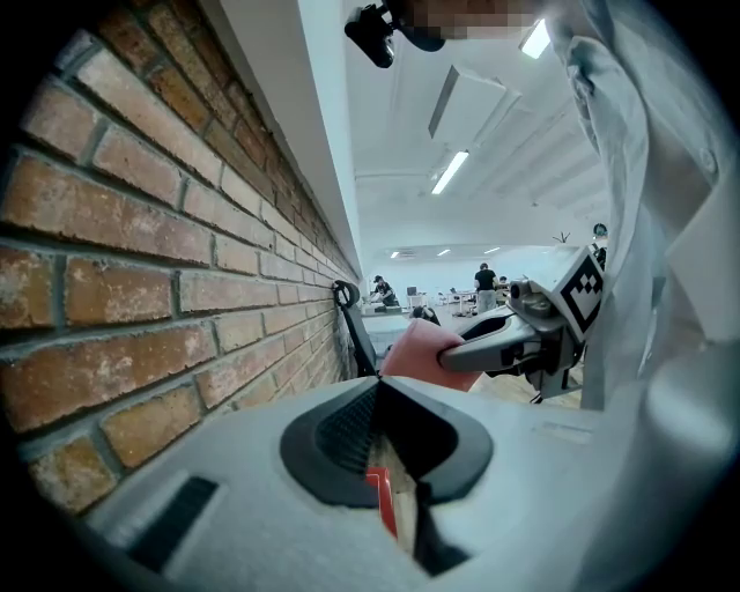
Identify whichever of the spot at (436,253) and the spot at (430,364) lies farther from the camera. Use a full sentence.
Of the spot at (436,253) and the spot at (430,364), the one farther from the camera is the spot at (436,253).
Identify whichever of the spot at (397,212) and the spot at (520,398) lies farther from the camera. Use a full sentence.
Of the spot at (397,212) and the spot at (520,398), the one farther from the camera is the spot at (397,212).
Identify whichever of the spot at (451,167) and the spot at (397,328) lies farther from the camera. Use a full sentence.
Of the spot at (451,167) and the spot at (397,328), the one farther from the camera is the spot at (451,167).
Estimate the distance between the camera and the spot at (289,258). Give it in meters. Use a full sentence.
The spot at (289,258) appears at a camera distance of 0.47 metres.
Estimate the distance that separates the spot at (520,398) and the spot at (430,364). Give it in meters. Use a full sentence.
distance from the spot at (520,398) to the spot at (430,364) is roughly 1.88 metres
